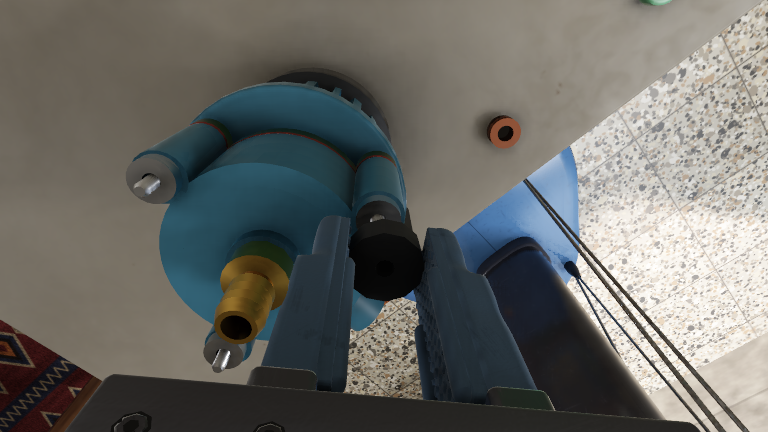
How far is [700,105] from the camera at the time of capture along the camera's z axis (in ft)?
3.78

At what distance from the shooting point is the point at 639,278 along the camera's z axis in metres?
1.40

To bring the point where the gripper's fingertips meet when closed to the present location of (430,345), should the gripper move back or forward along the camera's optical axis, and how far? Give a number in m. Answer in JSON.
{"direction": "back", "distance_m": 0.032}

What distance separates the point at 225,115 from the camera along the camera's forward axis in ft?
0.70

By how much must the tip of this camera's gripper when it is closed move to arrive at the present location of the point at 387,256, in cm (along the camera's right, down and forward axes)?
(0.1, -0.1, -1.2)

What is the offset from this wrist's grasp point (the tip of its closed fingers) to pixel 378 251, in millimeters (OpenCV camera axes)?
(-2, -3, -13)

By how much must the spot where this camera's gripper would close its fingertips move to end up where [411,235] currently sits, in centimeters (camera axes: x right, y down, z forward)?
(1.0, -0.8, -0.9)

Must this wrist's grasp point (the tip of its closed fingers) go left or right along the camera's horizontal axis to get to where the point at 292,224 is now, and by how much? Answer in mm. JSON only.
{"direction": "left", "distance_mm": 39}

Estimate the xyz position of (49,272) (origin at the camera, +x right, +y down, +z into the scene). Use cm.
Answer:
(-33.2, 5.6, 40.7)

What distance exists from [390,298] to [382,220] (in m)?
0.03

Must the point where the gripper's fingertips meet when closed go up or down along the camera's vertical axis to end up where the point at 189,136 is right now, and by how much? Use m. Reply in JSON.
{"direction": "up", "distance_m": 0.050}

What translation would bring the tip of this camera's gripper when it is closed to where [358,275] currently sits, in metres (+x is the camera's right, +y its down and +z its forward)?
(-0.009, 0.006, -0.009)

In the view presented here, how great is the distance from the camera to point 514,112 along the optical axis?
35.1 cm

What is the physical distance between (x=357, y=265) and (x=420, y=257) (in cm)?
2.2

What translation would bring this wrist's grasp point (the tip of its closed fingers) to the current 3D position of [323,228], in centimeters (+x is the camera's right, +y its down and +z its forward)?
(-2.0, -1.0, -1.8)

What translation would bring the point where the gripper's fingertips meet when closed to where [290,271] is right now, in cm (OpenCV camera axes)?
(-3.9, 0.9, 1.8)

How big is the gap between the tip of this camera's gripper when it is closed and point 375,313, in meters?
0.07

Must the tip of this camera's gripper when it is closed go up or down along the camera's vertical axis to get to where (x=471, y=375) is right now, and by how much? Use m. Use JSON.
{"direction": "down", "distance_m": 0.018}

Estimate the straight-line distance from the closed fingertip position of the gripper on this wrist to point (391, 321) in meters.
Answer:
1.35

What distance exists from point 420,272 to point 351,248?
1.01 inches
